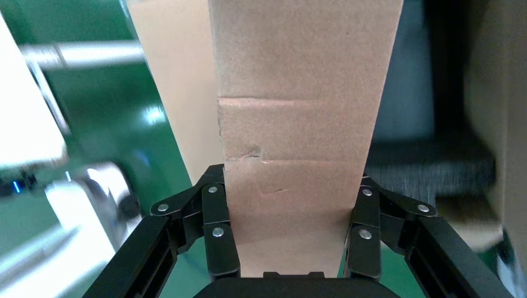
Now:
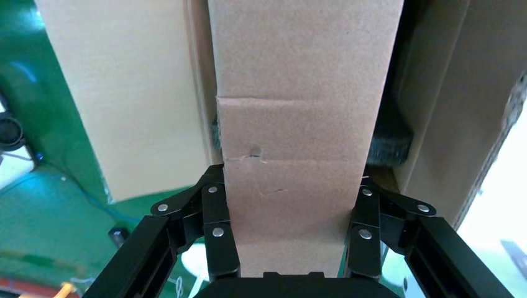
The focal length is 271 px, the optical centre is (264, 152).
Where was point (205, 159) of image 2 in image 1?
hidden
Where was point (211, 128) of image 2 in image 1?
hidden
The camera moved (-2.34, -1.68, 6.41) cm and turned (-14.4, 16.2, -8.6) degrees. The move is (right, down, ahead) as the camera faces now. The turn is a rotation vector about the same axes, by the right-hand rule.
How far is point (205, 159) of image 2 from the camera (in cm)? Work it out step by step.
In image 1: hidden, so can't triangulate
Depth by eye ≈ 42.1 cm
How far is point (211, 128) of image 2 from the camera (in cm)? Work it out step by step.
In image 1: hidden, so can't triangulate
Depth by eye ≈ 40.1 cm
